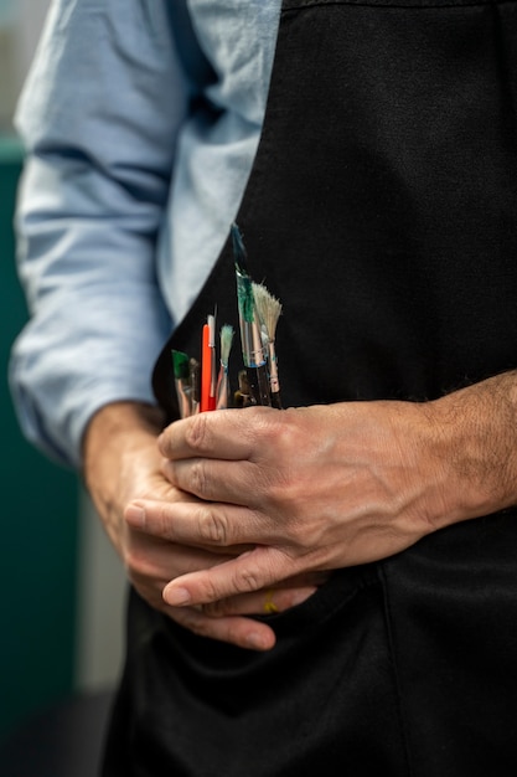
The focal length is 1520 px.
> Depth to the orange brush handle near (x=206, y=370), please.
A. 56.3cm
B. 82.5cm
B.
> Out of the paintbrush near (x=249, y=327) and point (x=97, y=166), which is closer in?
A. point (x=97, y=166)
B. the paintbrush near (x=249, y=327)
B.
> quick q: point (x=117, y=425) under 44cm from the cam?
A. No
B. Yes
A.
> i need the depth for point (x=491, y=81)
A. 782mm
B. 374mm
A.
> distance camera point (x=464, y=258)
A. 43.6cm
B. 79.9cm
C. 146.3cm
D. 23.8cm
B.
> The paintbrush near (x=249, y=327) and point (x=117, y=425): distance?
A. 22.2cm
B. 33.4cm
A.
